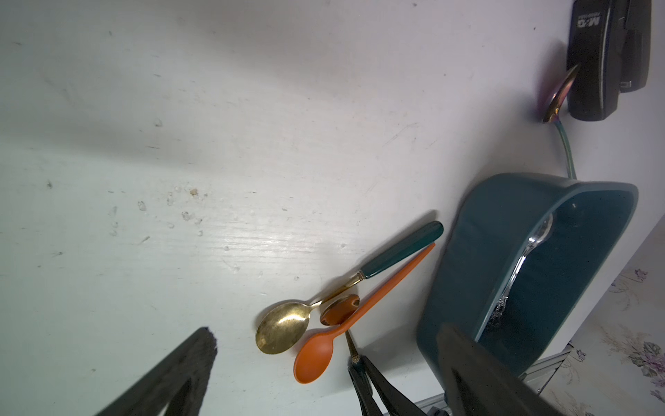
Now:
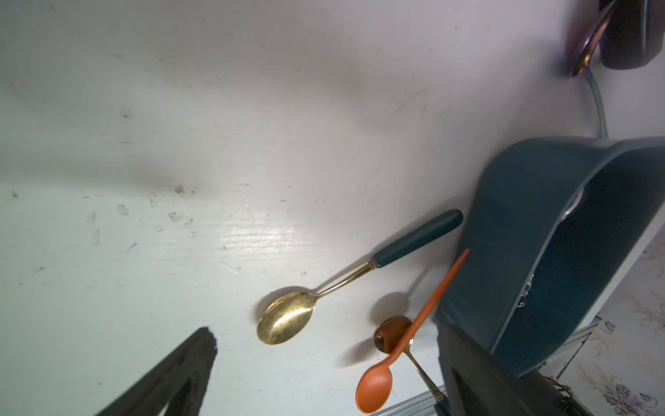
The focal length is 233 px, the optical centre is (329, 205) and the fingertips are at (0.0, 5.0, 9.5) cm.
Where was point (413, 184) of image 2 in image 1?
[401, 203]
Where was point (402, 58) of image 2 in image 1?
[398, 96]
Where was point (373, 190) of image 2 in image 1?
[366, 206]
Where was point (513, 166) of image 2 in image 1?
[489, 196]
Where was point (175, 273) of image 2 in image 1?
[179, 268]
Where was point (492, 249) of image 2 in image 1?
[468, 269]
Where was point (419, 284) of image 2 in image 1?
[403, 300]
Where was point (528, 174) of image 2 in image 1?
[501, 204]
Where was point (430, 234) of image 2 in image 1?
[414, 245]
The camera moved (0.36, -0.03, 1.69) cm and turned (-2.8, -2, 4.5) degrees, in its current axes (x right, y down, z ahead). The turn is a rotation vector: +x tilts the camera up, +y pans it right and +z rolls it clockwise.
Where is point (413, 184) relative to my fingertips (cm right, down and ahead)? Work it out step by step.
In image 1: (401, 203)
Lens distortion: small
With the camera's turn undone = (401, 203) rotated by (2.8, 2, -4.5) degrees = (409, 185)
Parallax in x = 409 - 413 = -4 px, too small to triangulate
Depth ≈ 17.7 cm
Right of the camera = (x - centre x) * depth / focal length = (413 - 329) * 17.7 / 233 = 6.4 cm
Down from the camera = (y - centre y) * depth / focal length = (184 - 205) * 17.7 / 233 = -1.6 cm
From the fingertips = (right, down, depth) - fingertips = (6.4, -1.6, 17.7) - (0.0, 5.0, 9.5) = (6.4, -6.6, 8.2) cm
Between the fingers? no
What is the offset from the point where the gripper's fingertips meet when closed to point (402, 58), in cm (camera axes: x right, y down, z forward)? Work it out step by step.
In image 1: (398, 96)
Lens distortion: small
With the camera's turn undone = (398, 96) rotated by (2.8, 2, -4.5) degrees = (399, 75)
Parallax in y = 75 - 58 = 17 px
Pixels from centre = 75 - 205 = -130 px
Depth = (focal length * move down - pixels from centre * move ahead) / parallax = (233 * (-0.03) - (-130) * 1.69) / 17 = (-6.99 - (-219.7)) / 17 = 212.71 / 17 = 12.5 cm
Right of the camera ≈ 3.9 cm
Down from the camera ≈ -7.4 cm
From the fingertips = (right, down, depth) - fingertips = (3.9, -7.4, 12.5) - (0.0, 5.0, 9.5) = (3.9, -12.4, 3.0) cm
Between the fingers? no
